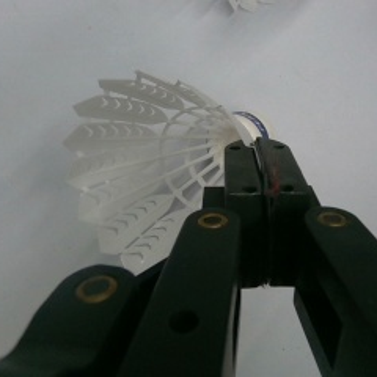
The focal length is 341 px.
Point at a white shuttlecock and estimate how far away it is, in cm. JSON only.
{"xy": [139, 168], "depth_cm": 12.7}
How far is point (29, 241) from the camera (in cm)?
13.0
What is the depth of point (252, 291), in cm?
15.4
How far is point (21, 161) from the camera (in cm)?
13.2
